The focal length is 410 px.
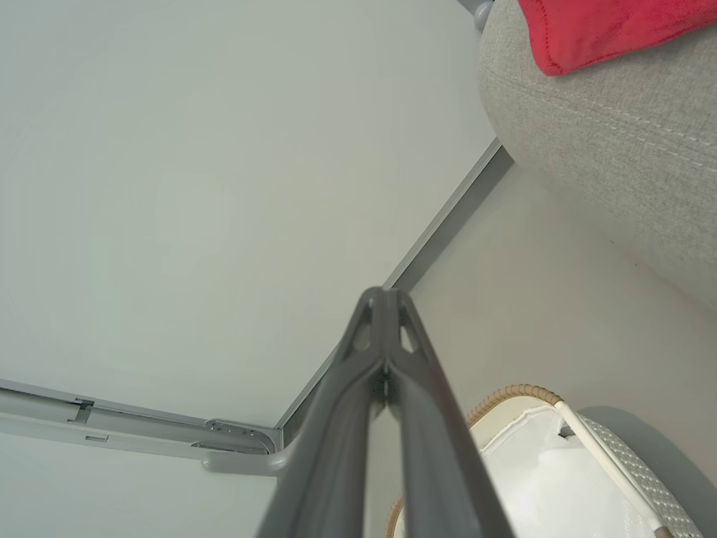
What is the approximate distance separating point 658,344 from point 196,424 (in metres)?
0.895

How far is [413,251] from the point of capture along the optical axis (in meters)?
0.779

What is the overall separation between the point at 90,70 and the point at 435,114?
0.481 meters

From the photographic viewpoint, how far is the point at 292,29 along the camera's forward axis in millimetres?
534

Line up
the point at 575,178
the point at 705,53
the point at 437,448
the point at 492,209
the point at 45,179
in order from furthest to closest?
the point at 492,209 > the point at 45,179 > the point at 575,178 > the point at 705,53 > the point at 437,448

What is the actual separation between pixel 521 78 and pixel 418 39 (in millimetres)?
349

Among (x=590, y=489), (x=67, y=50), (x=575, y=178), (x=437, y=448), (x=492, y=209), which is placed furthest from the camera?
(x=492, y=209)

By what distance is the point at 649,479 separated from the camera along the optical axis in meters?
0.316

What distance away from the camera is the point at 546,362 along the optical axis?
1.771 ft

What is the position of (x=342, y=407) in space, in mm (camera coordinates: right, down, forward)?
(-3, 24, 70)

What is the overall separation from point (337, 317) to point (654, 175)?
0.684m

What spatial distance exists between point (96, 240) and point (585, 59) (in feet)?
2.274

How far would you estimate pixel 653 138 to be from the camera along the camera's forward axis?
7.21 inches

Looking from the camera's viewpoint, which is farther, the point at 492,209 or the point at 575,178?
the point at 492,209

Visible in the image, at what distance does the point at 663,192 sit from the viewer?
187 millimetres

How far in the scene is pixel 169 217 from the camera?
647 millimetres

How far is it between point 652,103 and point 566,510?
40.8 centimetres

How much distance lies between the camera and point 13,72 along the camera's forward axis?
497mm

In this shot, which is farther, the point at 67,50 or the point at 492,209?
the point at 492,209

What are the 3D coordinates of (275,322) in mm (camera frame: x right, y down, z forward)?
(-163, 107, 810)

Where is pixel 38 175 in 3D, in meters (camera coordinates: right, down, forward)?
(-0.452, -0.132, 0.571)

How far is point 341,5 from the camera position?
0.529 m

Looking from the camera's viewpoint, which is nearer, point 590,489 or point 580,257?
point 590,489
